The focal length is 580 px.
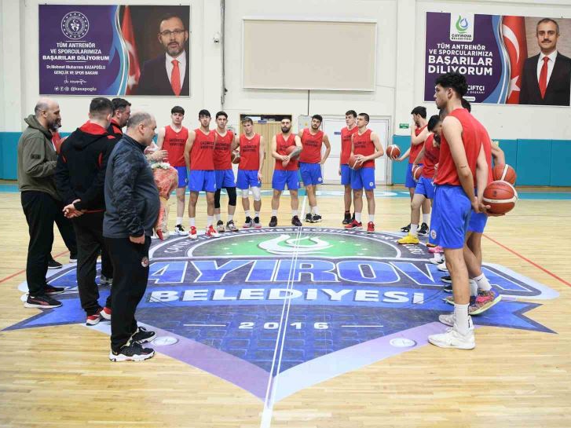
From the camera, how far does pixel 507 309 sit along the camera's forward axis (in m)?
5.42

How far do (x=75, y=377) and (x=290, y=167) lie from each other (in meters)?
7.30

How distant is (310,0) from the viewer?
18723 mm

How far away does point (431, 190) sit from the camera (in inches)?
319

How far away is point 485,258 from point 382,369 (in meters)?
4.43

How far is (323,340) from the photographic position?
444cm

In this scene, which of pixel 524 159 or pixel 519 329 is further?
pixel 524 159

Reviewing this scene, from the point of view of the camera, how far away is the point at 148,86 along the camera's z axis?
18729 millimetres

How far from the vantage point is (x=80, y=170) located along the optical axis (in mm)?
4726

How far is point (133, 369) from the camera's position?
3907 millimetres

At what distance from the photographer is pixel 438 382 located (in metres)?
3.72

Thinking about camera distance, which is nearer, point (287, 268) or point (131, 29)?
point (287, 268)

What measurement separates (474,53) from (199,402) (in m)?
18.1

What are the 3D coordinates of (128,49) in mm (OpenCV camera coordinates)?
(-5095, -5324, 18632)

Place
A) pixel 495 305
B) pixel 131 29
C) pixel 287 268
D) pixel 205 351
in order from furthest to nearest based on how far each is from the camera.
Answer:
pixel 131 29
pixel 287 268
pixel 495 305
pixel 205 351

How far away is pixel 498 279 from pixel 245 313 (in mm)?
3168

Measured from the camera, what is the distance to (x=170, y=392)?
355cm

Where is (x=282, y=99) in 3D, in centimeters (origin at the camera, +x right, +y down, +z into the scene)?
(-10, -381, 1909)

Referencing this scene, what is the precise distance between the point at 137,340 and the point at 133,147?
1.48 meters

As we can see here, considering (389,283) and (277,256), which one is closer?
(389,283)

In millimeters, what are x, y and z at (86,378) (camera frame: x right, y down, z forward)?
(-1299, 1073, 3754)

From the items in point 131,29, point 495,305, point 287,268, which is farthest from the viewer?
point 131,29

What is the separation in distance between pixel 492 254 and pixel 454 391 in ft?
16.1
